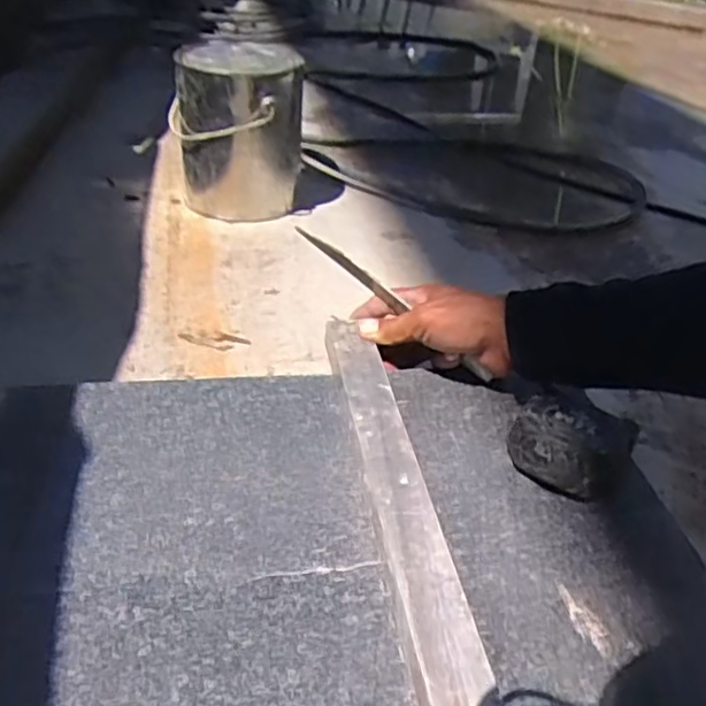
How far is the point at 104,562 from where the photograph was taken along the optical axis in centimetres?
44.5

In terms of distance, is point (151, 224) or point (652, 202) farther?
point (652, 202)

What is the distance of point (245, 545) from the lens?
1.517ft

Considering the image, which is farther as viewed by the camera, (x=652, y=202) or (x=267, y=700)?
(x=652, y=202)

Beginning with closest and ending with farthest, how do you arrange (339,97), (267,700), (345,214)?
(267,700), (345,214), (339,97)

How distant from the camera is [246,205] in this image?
97.5 centimetres

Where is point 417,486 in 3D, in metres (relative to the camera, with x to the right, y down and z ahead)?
(0.044, 0.090, 0.480)

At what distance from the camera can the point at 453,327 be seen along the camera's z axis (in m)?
0.577

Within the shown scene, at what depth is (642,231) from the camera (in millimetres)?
1005

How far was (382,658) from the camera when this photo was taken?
405 millimetres

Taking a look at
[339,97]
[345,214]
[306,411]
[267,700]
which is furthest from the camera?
[339,97]

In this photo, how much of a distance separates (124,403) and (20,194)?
1.584 feet

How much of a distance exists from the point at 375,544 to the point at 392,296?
0.248 metres

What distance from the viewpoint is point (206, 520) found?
1.562 feet

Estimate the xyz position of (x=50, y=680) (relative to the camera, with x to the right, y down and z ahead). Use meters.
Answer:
(-0.162, 0.175, 0.380)

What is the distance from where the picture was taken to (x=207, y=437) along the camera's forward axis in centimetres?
54.3

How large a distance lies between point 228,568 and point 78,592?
0.088 meters

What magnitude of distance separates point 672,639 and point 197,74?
0.797 m

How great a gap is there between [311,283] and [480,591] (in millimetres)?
471

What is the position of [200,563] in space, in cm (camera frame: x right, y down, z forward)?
(-9.6, 13.2, 44.7)

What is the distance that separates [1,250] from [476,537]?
25.48 inches

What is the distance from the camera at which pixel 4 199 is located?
873 millimetres

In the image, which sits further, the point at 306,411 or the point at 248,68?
the point at 248,68
